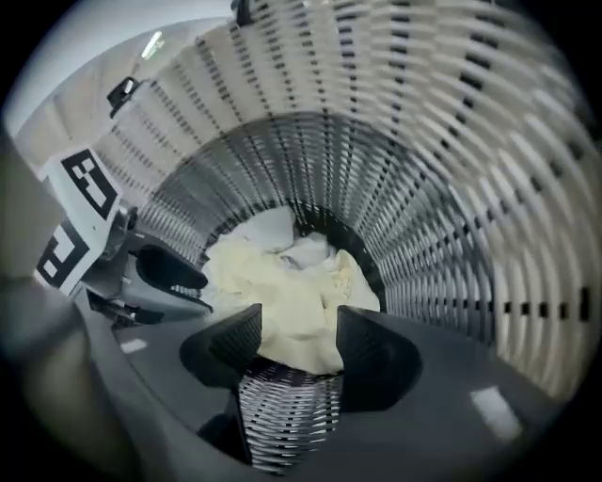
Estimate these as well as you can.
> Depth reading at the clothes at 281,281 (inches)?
7.9 inches, roughly.
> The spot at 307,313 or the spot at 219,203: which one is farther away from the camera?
It's the spot at 219,203.
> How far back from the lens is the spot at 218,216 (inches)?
Around 10.7 inches.
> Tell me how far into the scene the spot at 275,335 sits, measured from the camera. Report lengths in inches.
The spot at 275,335 sits about 7.2 inches away.
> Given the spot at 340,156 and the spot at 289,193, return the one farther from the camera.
The spot at 289,193, it's more distant.
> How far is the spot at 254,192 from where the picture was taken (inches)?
Maybe 10.1 inches.
